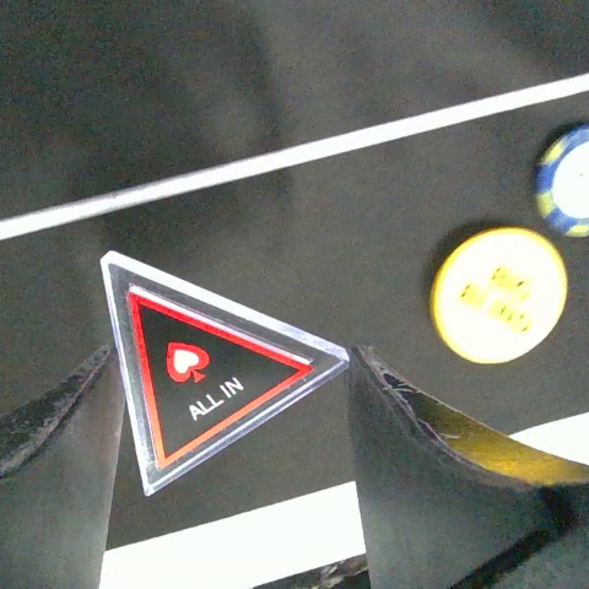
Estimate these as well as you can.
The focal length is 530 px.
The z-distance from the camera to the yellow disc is 19.9 centimetres.
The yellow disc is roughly 5.5 centimetres across.
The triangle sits 14.4 centimetres from the camera.
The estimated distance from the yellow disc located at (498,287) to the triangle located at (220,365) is 11.8 centimetres.
